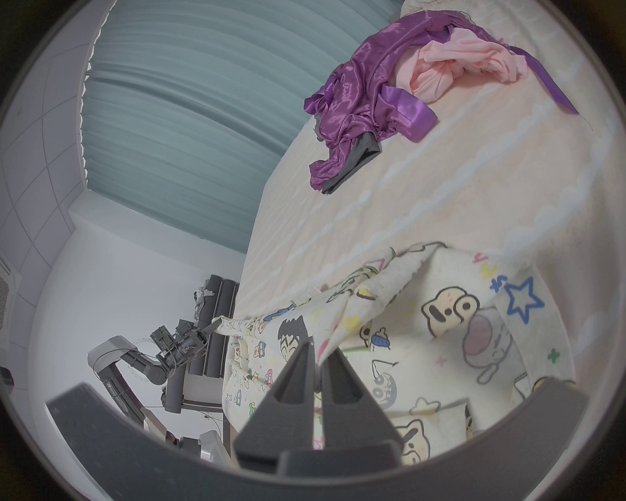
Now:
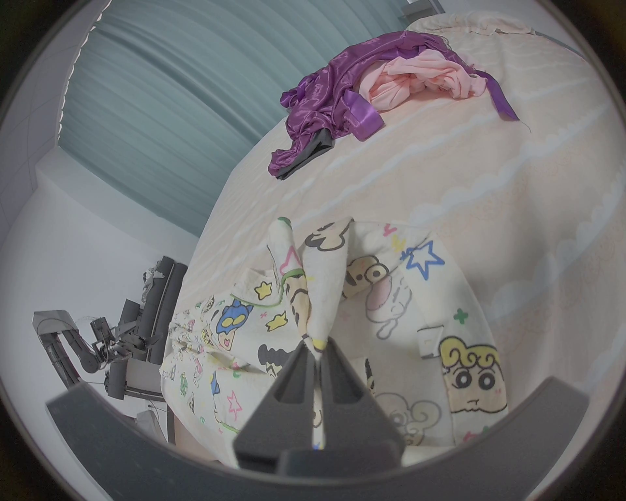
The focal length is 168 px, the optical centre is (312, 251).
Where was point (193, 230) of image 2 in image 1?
[238, 247]
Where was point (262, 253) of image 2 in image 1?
[327, 281]
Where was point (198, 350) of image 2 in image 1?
[265, 380]
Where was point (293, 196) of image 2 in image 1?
[349, 214]
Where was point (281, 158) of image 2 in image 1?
[322, 171]
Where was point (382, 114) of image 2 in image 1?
[432, 108]
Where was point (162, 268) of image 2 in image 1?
[211, 286]
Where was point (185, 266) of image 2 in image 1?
[233, 283]
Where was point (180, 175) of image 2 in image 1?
[216, 198]
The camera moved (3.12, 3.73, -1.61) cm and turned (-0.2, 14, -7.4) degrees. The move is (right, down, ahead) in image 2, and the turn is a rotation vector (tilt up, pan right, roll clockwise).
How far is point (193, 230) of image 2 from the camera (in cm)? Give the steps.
Same point in image 1: (238, 247)
Lens distortion: too large to triangulate
Estimated depth ≈ 201.0 cm
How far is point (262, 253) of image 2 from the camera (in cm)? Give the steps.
Same point in image 1: (327, 281)
Lens distortion: small
Corrected for the turn = (327, 281) rotated by (0.2, -14, 7.4) degrees = (282, 280)
Disparity in y = 280 - 253 = 27 px
Pixels from centre = 280 - 251 = 29 px
Depth = (focal length · move down - pixels from centre · move ahead) / disparity = (168 · 3.73 - 29 · (-1.61)) / 27 = (626.64 - (-46.69)) / 27 = 673.33 / 27 = 24.9 cm
